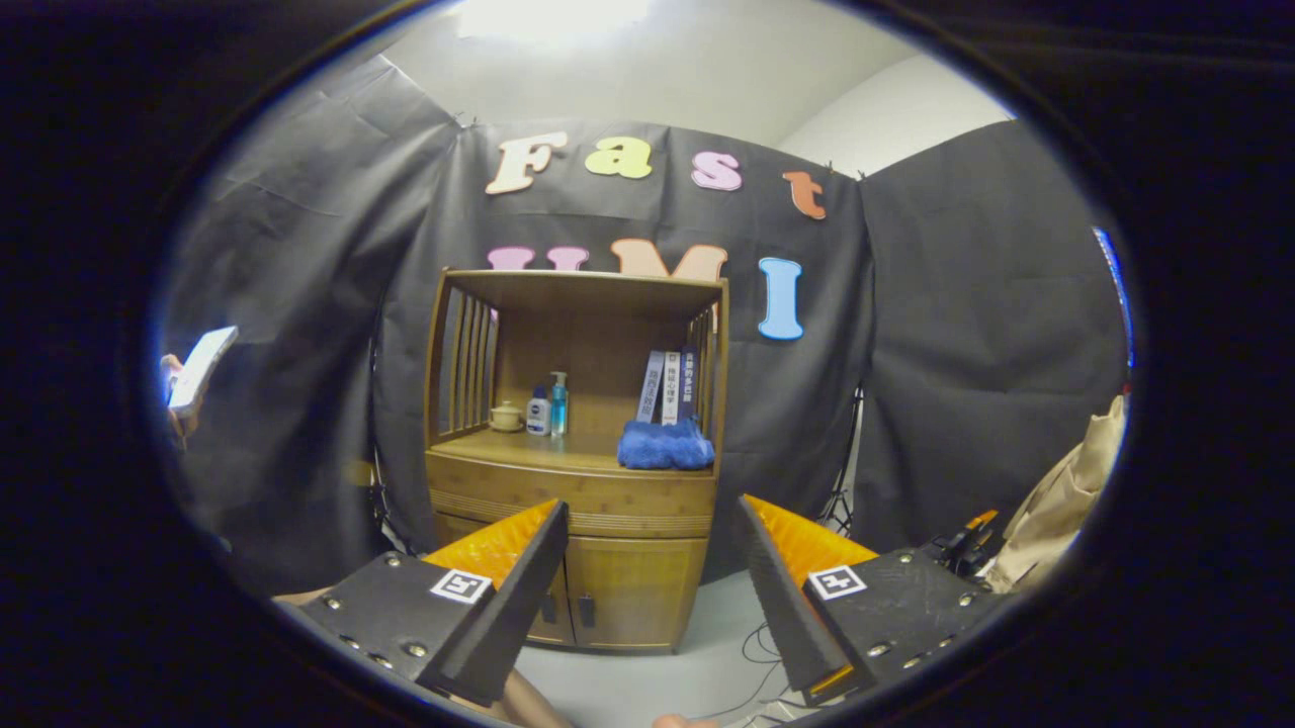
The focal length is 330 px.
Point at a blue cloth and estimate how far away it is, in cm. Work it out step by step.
Pixel: (659, 446)
Edges: (619, 444), (711, 444)
Apparent size = 711 - 619 = 92 px
Actual size ~ 16.4 cm
Distance from the camera = focal length * actual size / apparent size = 330 * 16.4 / 92 = 58.8 cm
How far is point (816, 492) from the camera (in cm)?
108.0
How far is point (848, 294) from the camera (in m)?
1.003
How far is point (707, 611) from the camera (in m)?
0.875
